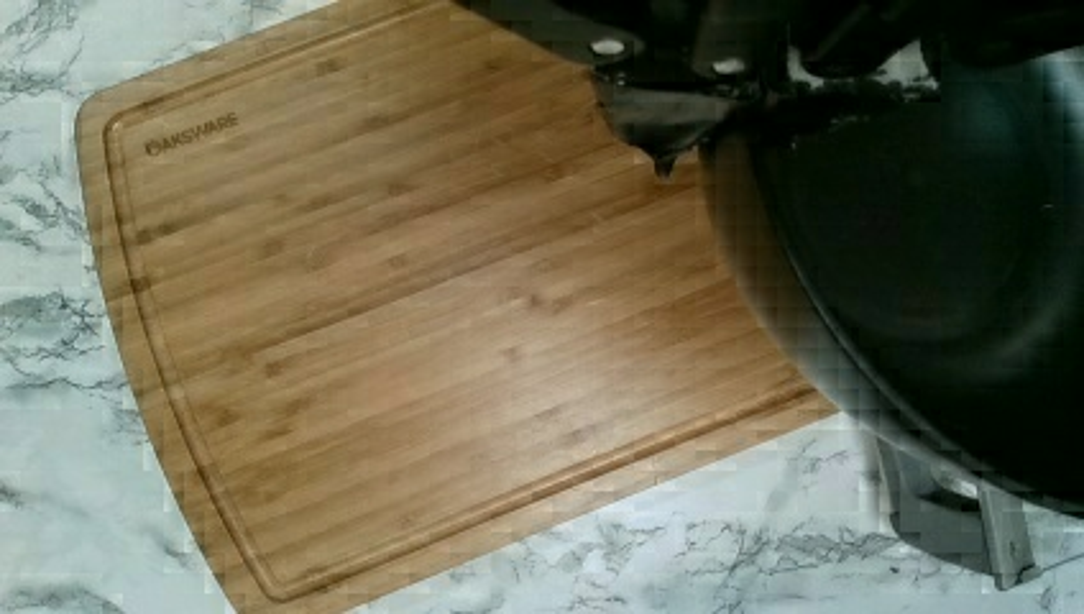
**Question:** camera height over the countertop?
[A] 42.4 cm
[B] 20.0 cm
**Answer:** A

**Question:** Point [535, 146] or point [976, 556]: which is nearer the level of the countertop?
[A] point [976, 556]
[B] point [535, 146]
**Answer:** B

